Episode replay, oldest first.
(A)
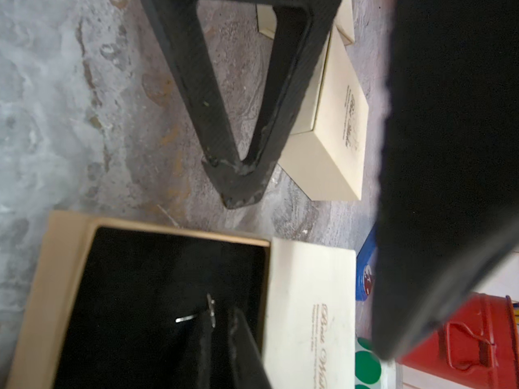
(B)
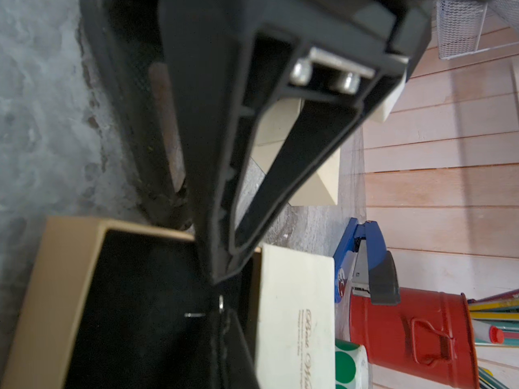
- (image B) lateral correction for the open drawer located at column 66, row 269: left by 3.8 centimeters
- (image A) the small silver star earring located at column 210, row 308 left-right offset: left by 0.5 centimeters
